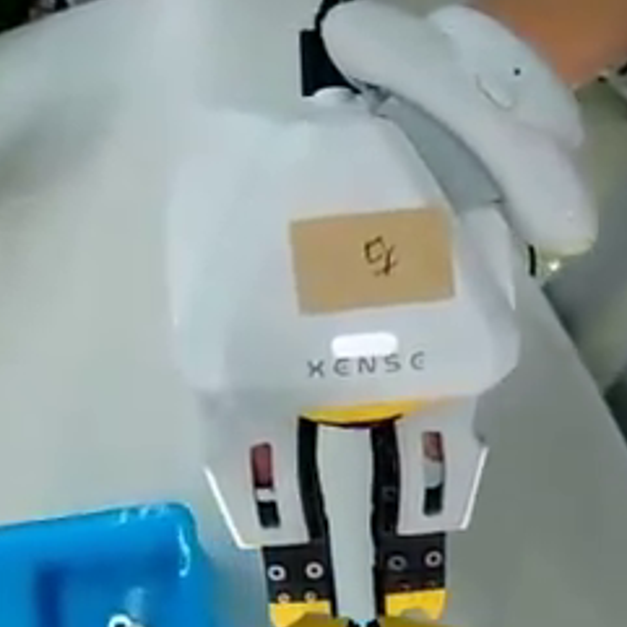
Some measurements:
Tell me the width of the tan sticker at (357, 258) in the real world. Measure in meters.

about 0.015 meters

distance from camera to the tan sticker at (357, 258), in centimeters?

about 8.6 centimeters

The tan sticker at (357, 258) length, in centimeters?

about 2.5 centimeters

